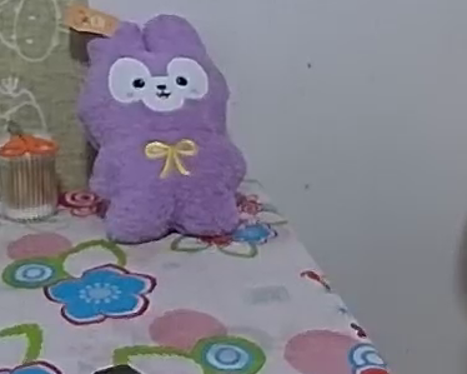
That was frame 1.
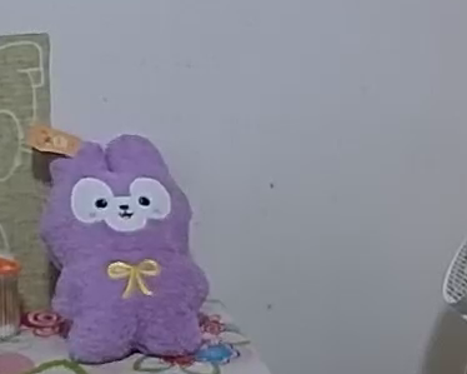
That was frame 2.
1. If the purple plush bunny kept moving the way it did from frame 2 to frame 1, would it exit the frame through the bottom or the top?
the top
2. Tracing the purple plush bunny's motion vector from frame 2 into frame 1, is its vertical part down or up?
up
